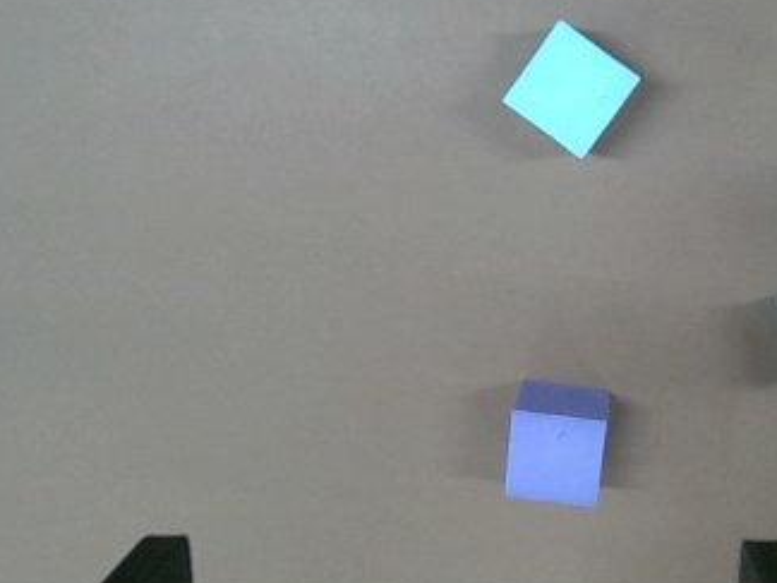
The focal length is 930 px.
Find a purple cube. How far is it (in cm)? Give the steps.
Position in the image: (559, 418)
Edges: (550, 500), (564, 386)
Size in the image = √((564 − 550)² + (500 − 386)²) = 115 px
Real size ≈ 7.6 cm
Distance = focal length × real size ÷ size in the image = 930 × 7.6 ÷ 115 = 61.5 cm
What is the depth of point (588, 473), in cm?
59.4
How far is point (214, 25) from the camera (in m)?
0.63
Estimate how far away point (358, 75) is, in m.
0.63
